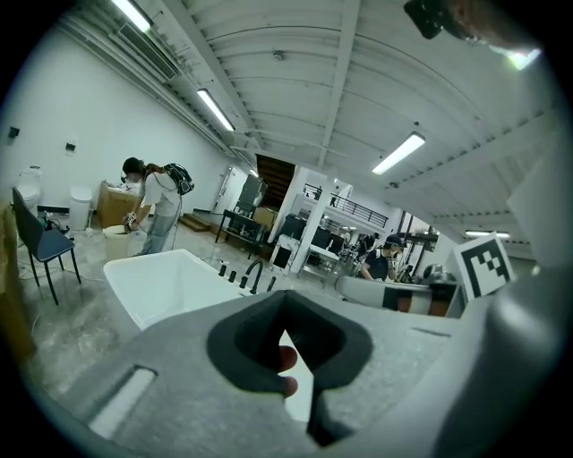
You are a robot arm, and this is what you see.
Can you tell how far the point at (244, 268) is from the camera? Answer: 2.518m
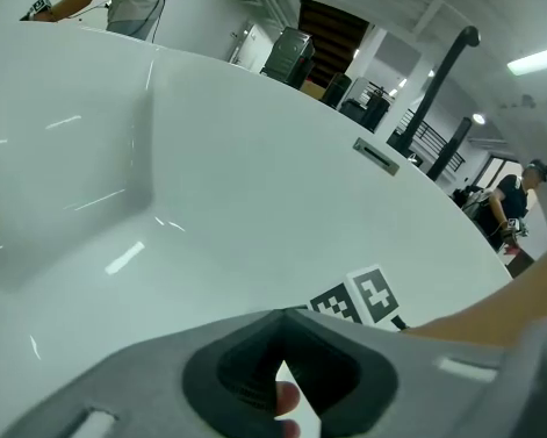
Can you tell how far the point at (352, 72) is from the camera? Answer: 2.295m
